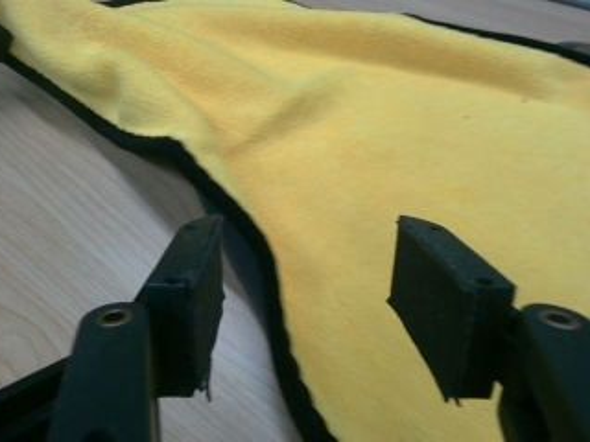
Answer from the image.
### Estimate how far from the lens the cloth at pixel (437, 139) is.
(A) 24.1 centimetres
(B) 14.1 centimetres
A

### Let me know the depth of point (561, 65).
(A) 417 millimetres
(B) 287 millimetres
B

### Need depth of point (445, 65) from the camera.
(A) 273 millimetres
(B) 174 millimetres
A

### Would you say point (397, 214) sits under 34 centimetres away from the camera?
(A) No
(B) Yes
B

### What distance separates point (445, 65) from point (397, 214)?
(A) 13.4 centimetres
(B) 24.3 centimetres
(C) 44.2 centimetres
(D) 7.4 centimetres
A

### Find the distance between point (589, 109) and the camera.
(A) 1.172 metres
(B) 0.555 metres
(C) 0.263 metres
C

